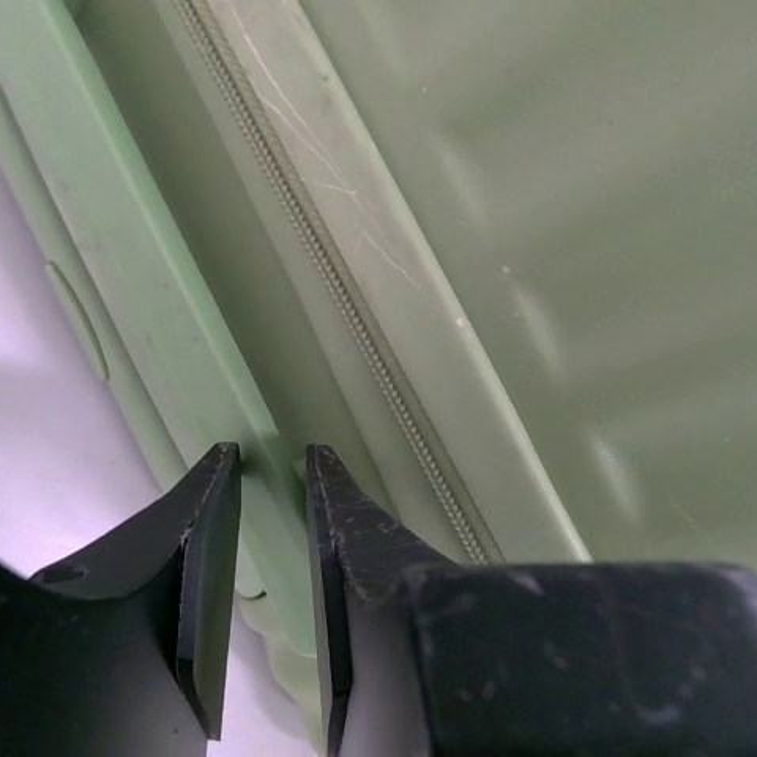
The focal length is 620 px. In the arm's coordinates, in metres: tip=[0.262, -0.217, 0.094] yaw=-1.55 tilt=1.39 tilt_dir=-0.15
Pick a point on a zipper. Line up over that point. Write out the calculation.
Zipper: at (324, 267)
Going straight down, the gripper lands at: (107, 516)
Offset right in the image: about -0.001 m
Offset up in the image: about 0.043 m
Image right, in the arm's axes = (cos(yaw), sin(yaw)) = (cos(-1.55), sin(-1.55)) = (0.021, -1.000)
Image up, in the arm's axes = (-sin(yaw), cos(yaw)) = (1.000, 0.021)
Move = offset right * image right + offset up * image up = -0.001 * (0.021, -1.000) + 0.043 * (1.000, 0.021) = (0.043, 0.002) m
Goal = tip + move = (0.262, -0.217) + (0.043, 0.002) = (0.305, -0.215) m
Distance to move = sqrt(0.043^2 + 0.002^2) = 0.043 m
Lined up already (within 0.02 m)? 0.043 >= 0.02, so no
